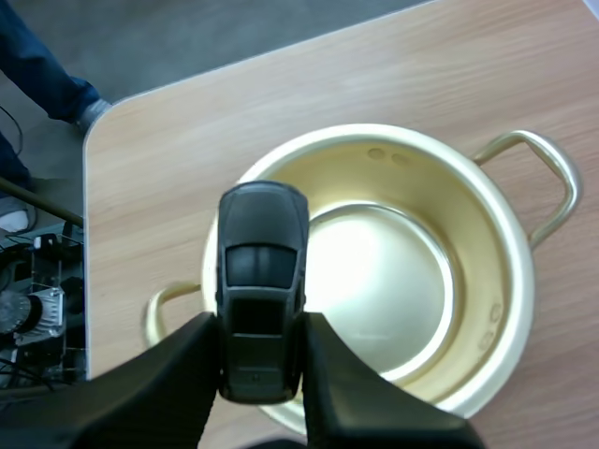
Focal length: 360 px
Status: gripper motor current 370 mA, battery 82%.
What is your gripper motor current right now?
My gripper motor current is 370 mA.
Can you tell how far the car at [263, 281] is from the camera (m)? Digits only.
0.097
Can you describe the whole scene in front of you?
My gripper is holding a small dark toy car above a gold-coloured metal pot with two looped handles. The pot sits on a light wood-grain tabletop. Beyond the table's edge there is a grey floor, with someone's legs and some machinery or wiring at the left.
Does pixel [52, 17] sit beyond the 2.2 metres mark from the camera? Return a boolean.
false
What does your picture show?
It shows a dark toy car held in my gripper over an empty gold-coloured pot on a wooden-looking table.
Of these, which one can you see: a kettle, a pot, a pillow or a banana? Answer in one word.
Pot
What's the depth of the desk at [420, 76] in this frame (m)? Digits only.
0.293
